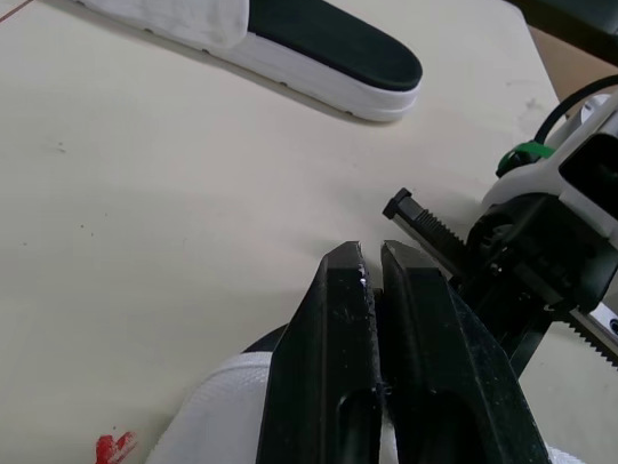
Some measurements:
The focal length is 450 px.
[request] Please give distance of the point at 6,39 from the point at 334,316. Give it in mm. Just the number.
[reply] 261
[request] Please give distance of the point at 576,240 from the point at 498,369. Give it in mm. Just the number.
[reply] 114
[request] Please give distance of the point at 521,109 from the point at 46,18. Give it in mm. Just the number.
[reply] 370
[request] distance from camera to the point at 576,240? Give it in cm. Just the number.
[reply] 15.4
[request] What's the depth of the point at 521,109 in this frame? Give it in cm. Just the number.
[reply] 39.8
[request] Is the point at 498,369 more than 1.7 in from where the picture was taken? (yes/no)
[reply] Yes
